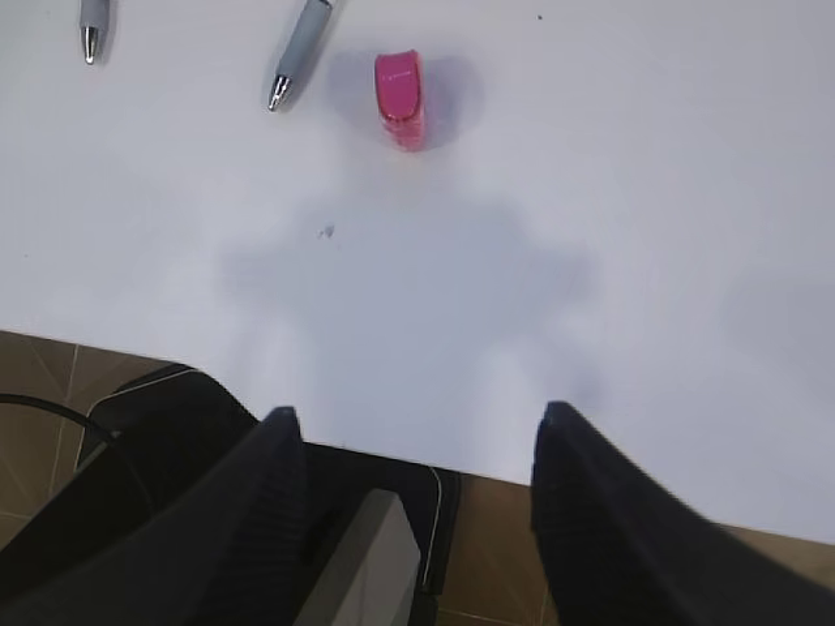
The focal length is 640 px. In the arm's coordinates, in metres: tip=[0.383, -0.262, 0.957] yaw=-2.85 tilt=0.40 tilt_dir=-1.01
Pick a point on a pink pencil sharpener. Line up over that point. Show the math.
Pink pencil sharpener: at (401, 98)
Going straight down, the gripper lands at: (447, 328)
Gap right in the picture ~ -0.018 m
Gap up in the picture ~ 0.097 m
Picture right, in the arm's axes = (cos(yaw), sin(yaw)) = (cos(-2.85), sin(-2.85)) = (-0.958, -0.287)
Picture up, in the arm's axes = (-sin(yaw), cos(yaw)) = (0.287, -0.958)
Move = gap right * picture right + gap up * picture up = -0.018 * (-0.958, -0.287) + 0.097 * (0.287, -0.958) = (0.045, -0.088) m
Goal = tip + move = (0.383, -0.262) + (0.045, -0.088) = (0.428, -0.350) m
Length of the move = sqrt(0.045**2 + (-0.088)**2) = 0.099 m
Already lined up (within 0.02 m)? 0.099 >= 0.02, so no
